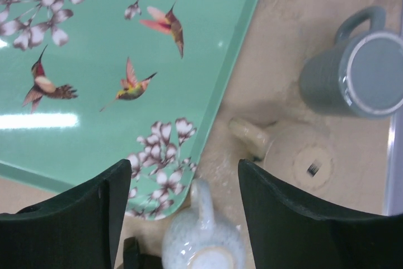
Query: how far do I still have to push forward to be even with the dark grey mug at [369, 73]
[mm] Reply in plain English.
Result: About 144 mm along the axis.
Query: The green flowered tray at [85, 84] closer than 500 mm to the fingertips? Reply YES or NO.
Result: YES
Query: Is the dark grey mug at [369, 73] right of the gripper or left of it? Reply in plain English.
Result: It's right for the dark grey mug at [369, 73].
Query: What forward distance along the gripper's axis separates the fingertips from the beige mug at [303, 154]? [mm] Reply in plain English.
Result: About 65 mm, forward only.
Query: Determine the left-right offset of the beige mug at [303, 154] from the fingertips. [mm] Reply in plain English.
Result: My estimate is 125 mm right.
